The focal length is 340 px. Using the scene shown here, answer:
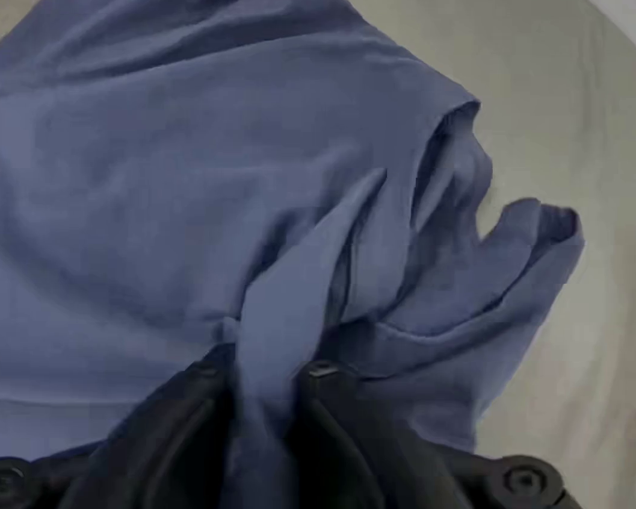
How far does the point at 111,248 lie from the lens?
113 millimetres

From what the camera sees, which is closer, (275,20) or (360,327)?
(360,327)

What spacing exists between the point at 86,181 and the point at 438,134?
0.534 ft

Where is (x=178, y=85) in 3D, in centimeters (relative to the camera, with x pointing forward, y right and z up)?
(13.5, -6.3, 7.7)

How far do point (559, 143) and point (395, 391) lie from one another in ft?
0.729

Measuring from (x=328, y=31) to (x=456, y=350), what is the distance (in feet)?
0.579

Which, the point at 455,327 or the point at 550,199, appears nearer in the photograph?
the point at 455,327

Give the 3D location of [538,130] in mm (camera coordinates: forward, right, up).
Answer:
(211, 167, 83)

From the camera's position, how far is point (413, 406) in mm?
127

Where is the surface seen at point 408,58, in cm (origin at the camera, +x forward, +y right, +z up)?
(17.2, 5.6, 11.0)

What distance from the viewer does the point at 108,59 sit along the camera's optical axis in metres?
0.129

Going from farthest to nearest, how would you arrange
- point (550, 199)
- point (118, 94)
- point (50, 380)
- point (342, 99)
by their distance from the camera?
point (550, 199), point (342, 99), point (118, 94), point (50, 380)

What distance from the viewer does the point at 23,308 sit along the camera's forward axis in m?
0.097

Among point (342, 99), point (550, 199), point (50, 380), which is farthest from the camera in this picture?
point (550, 199)

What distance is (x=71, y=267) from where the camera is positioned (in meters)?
0.107

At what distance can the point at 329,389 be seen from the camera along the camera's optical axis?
0.087m

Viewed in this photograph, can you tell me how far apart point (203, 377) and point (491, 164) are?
177 millimetres

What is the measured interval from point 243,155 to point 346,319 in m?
0.078

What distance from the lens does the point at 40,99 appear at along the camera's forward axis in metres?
0.113

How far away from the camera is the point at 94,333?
104 millimetres

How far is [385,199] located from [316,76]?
0.072m

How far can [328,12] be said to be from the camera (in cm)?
16.7

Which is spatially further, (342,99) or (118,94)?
(342,99)
